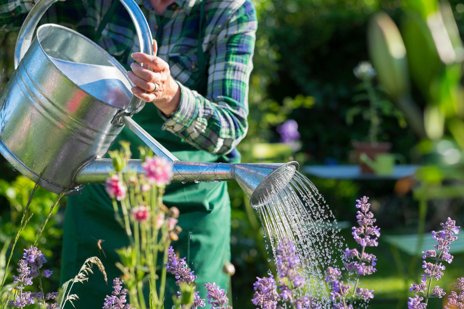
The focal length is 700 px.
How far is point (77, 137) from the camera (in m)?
1.336
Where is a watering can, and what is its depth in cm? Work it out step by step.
Pixel: (381, 162)
Edges: (359, 159), (400, 159)
Size in pixels = 400 - 359 = 41 px
Actual size ≈ 16.1 cm
Depth = focal length * actual size / size in pixels = 700 * 16.1 / 41 = 274.9 cm
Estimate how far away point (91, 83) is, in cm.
133.1
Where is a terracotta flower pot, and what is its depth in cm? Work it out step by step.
Pixel: (369, 152)
Edges: (356, 159), (389, 143)
Size in pixels = sqrt((389 - 356)^2 + (159 - 143)^2) = 37 px
Actual size ≈ 16.0 cm
Depth = focal length * actual size / size in pixels = 700 * 16.0 / 37 = 302.7 cm
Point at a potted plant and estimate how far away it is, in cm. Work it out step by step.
Pixel: (370, 116)
Edges: (367, 61), (372, 171)
Size in pixels = sqrt((372 - 367)^2 + (171 - 61)^2) = 110 px
Actual size ≈ 53.1 cm
Depth = focal length * actual size / size in pixels = 700 * 53.1 / 110 = 337.9 cm
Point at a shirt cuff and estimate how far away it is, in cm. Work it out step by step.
Pixel: (181, 112)
Edges: (172, 132), (191, 91)
Size in pixels = sqrt((191 - 172)^2 + (132 - 91)^2) = 45 px
Actual size ≈ 9.4 cm
Depth = focal length * actual size / size in pixels = 700 * 9.4 / 45 = 146.2 cm
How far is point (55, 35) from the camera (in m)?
1.419
